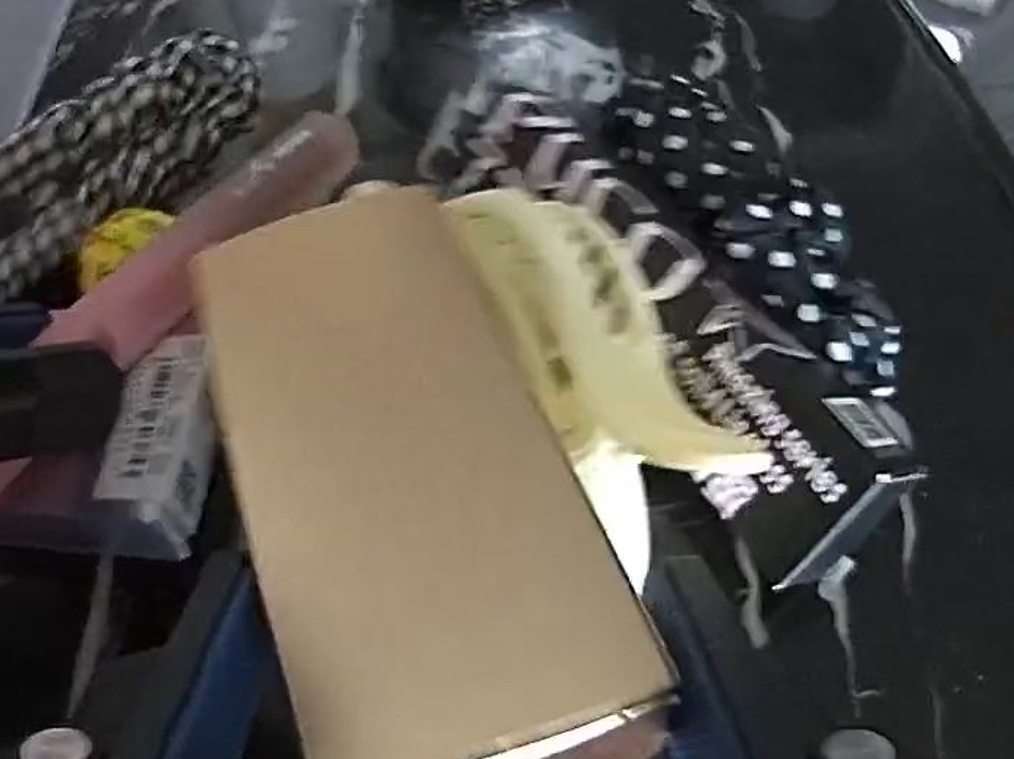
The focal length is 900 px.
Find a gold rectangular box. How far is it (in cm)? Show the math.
Position in the image: (420, 480)
Opposite edges: (256, 582), (569, 459)
Size in pixels = √((569 − 256)² + (582 − 459)²) = 336 px
Real size ≈ 4.3 cm
Depth = focal length × real size / size in pixels = 900 × 4.3 / 336 = 11.5 cm
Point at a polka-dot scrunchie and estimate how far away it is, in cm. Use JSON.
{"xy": [771, 217], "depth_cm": 15.8}
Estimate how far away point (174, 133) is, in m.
0.186
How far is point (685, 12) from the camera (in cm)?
25.4
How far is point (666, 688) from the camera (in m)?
0.096
